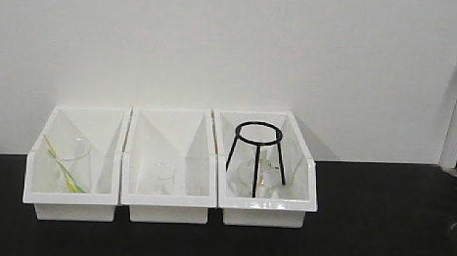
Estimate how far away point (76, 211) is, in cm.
80.4
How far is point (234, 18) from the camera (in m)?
0.877
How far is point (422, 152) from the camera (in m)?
0.972
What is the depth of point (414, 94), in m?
0.922
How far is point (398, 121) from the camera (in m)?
0.950
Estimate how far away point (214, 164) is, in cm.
78.7
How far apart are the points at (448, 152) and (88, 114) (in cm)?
71.7
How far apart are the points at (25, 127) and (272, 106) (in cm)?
49.9
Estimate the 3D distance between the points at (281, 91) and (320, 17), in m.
0.154
